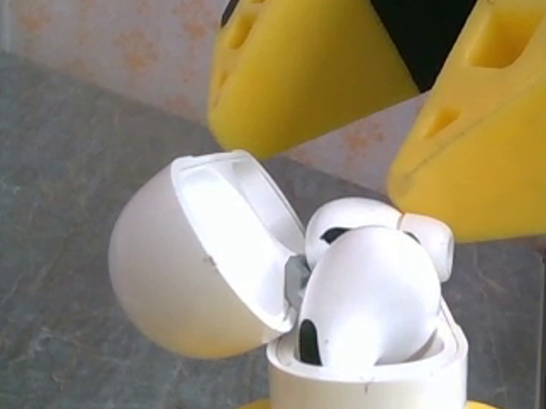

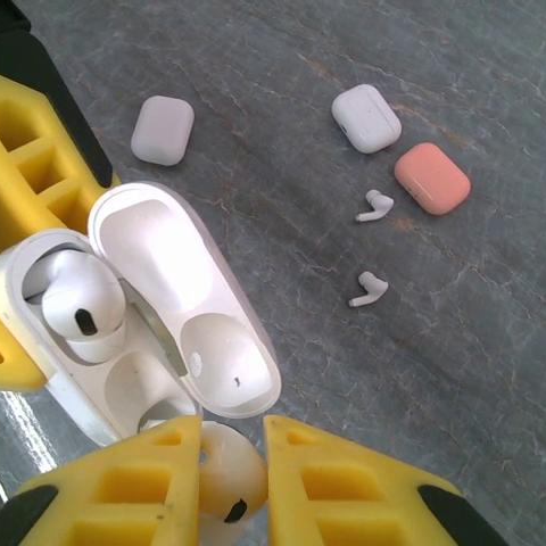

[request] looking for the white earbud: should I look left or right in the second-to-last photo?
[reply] right
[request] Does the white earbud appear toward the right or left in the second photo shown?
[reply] right
